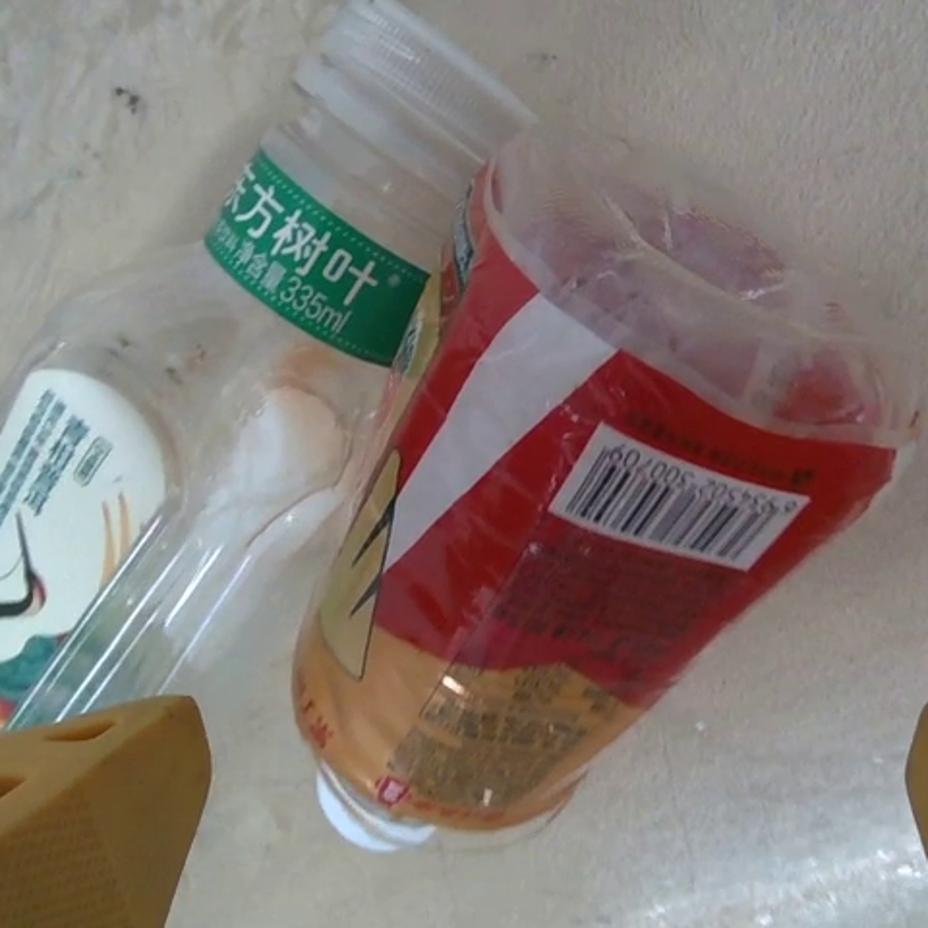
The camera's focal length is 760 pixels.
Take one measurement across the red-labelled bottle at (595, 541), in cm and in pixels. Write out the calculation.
Physical size ≈ 11.2 cm
Edges: (469, 830), (743, 205)
Size in the image = √((743 - 469)² + (830 - 205)²) = 682 px
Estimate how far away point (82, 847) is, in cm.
7.2
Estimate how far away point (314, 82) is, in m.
0.116
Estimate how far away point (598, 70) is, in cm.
13.8
